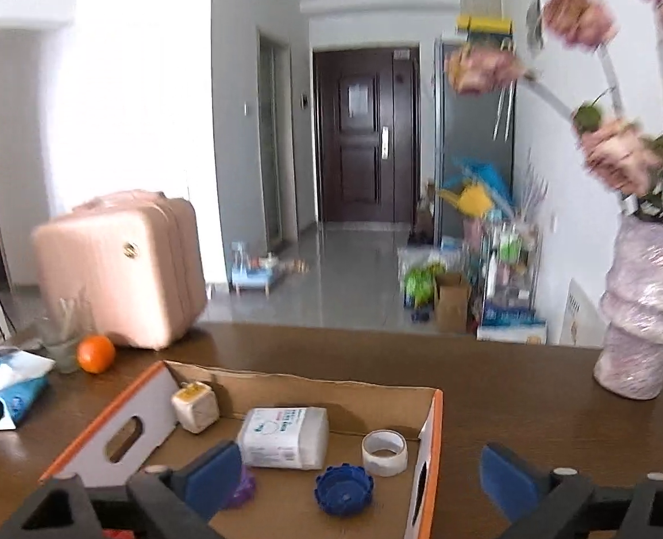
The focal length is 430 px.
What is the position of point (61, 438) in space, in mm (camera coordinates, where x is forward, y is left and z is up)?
(440, 355, -197)

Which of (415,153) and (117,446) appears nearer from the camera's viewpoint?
(117,446)

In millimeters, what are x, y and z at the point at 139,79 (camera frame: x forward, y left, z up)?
(2683, 1391, 1436)

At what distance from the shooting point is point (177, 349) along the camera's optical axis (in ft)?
2.162

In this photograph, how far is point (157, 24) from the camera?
2.531 meters

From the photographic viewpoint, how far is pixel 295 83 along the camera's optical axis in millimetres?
4169

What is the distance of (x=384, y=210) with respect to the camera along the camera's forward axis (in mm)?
4830

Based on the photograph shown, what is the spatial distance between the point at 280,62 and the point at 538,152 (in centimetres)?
281.5

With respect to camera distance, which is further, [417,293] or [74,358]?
[417,293]

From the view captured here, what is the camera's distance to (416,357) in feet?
1.959

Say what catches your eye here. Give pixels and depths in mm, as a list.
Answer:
- tape roll (385, 452): 396 mm
- white plug adapter (196, 406): 432 mm
- flower vase (643, 317): 418 mm
- white tissue pack (284, 438): 376 mm
- blue gear (345, 491): 335 mm
- open cardboard box (434, 432): 335 mm

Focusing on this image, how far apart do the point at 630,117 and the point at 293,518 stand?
1.184 m

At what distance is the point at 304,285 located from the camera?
3.216 metres

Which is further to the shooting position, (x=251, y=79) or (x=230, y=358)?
(x=251, y=79)

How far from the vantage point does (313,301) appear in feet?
9.449

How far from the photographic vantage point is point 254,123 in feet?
11.090

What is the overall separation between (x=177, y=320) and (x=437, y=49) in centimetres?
277.6

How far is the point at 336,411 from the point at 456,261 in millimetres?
2387
